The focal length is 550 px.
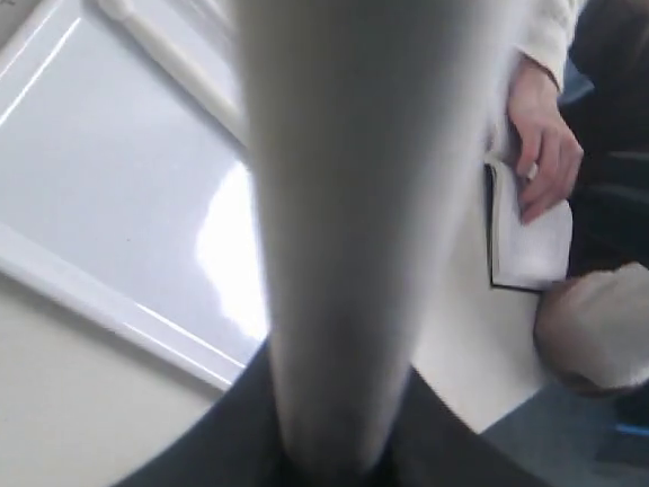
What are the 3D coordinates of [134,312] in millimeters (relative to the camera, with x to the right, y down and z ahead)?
(-93, 34, 276)

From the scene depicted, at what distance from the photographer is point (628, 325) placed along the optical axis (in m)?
0.614

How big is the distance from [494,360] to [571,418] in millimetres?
1813

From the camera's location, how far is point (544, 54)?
68.2 centimetres

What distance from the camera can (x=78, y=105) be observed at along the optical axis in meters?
0.264

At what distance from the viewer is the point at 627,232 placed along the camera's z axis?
2.270 ft

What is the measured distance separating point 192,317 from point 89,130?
10.9cm

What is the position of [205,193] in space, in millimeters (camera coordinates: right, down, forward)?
(-68, -29, 317)

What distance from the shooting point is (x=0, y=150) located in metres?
0.236

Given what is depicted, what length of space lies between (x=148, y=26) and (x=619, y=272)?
22.88 inches

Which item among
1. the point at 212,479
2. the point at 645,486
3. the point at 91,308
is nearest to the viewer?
the point at 212,479

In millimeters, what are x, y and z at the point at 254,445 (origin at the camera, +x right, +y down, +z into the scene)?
(-9, 26, 73)

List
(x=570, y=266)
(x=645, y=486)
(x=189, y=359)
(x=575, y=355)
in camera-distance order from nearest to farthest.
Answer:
1. (x=189, y=359)
2. (x=575, y=355)
3. (x=570, y=266)
4. (x=645, y=486)

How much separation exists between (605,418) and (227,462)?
108.32 inches

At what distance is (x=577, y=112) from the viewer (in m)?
0.774

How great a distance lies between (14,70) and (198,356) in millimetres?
163

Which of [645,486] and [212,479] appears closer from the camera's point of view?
[212,479]

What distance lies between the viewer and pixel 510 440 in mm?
1753

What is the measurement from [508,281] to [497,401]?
127 mm

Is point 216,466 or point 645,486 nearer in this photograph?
point 216,466

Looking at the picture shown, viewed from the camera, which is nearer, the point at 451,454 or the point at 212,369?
the point at 451,454

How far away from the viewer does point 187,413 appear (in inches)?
11.75

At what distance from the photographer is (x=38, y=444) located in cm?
24.1
